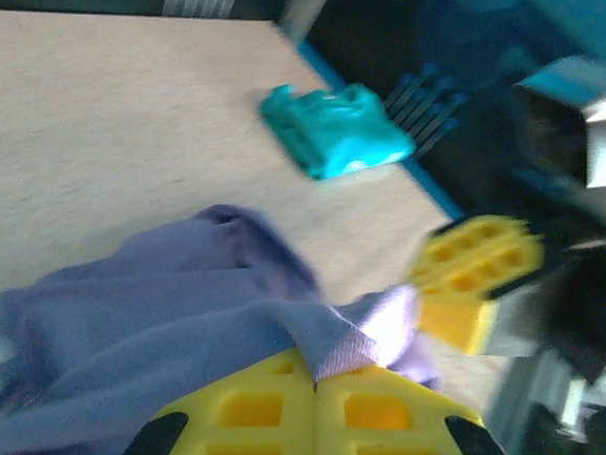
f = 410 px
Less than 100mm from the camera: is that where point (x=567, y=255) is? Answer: Nope
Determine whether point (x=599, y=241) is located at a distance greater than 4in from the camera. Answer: Yep
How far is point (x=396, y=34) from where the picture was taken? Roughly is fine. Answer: 71cm
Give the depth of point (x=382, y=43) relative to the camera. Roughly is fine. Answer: 73cm
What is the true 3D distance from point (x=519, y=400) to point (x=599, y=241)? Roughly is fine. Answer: 43cm
